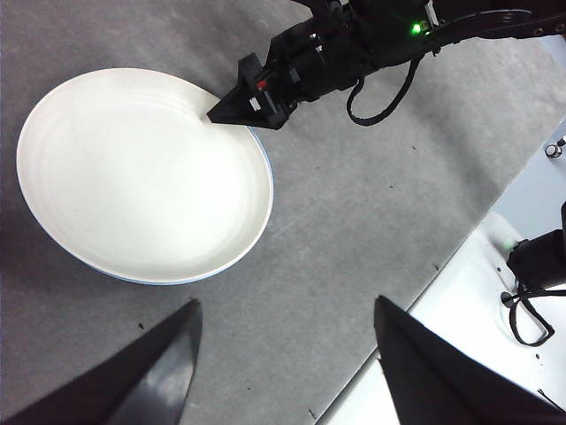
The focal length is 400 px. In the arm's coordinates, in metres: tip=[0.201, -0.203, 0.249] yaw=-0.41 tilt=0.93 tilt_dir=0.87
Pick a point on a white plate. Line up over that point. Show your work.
White plate: pixel (156, 194)
Where the gripper would land: (185, 391)
Offset right in the image: about -0.048 m
Offset up in the image: about 0.155 m
Image right, in the arm's axes = (cos(yaw), sin(yaw)) = (cos(-0.41), sin(-0.41)) = (0.917, -0.399)
Image up, in the arm's axes = (-sin(yaw), cos(yaw)) = (0.399, 0.917)
Move = offset right * image right + offset up * image up = -0.048 * (0.917, -0.399) + 0.155 * (0.399, 0.917) = (0.018, 0.161) m
Target = tip + move = (0.201, -0.203) + (0.018, 0.161) = (0.219, -0.042) m
Distance to move = sqrt(0.018^2 + 0.161^2) = 0.162 m
Lined up already (within 0.02 m)? 0.162 >= 0.02, so no
